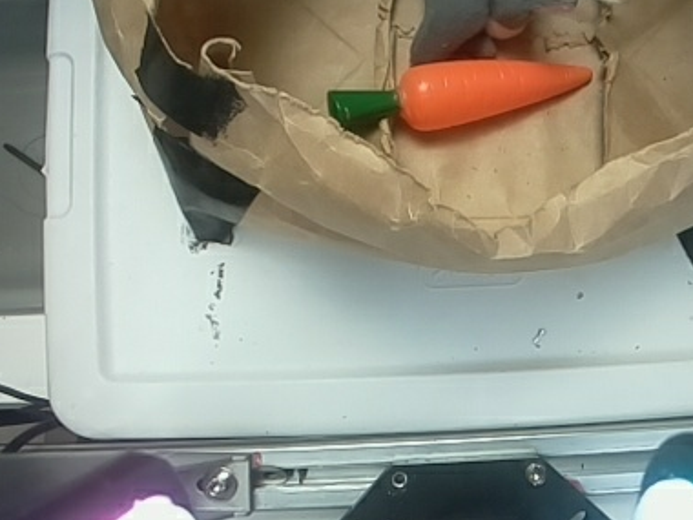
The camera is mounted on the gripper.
Query: Distance from the point at column 631, row 55 to the point at column 93, row 106, in centimeters? Answer in JSON.
Result: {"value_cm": 26.3}
Query: Distance from the white lid near column 482, row 362 to the carrot near column 471, row 93, in centimeters? Answer in JSON.
Result: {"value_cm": 12.2}
Query: Distance from the point at column 630, row 274 to the point at column 682, row 121, in centimeters? Answer in JSON.
Result: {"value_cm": 7.8}
Query: Distance from the point at column 529, row 141 to the point at column 205, row 228, in centimeters? Answer in JSON.
Result: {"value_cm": 15.8}
